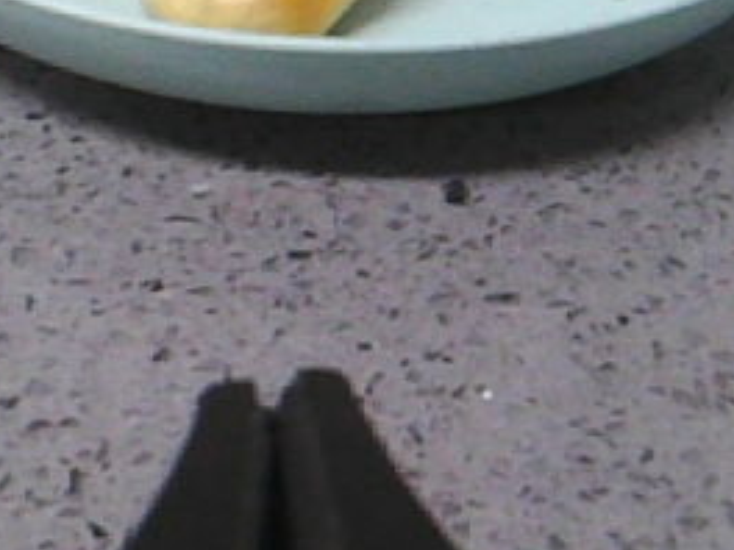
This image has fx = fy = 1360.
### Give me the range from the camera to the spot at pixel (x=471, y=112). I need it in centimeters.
Approx. 21.8 centimeters

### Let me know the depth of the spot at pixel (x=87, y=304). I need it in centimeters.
Approx. 18.1 centimeters

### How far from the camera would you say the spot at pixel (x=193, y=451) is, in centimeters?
Approx. 10.0 centimeters

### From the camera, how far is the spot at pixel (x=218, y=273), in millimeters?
Approx. 187 millimeters

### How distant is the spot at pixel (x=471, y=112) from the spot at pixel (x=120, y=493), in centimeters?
Approx. 8.9 centimeters

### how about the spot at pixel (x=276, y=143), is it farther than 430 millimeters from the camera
No

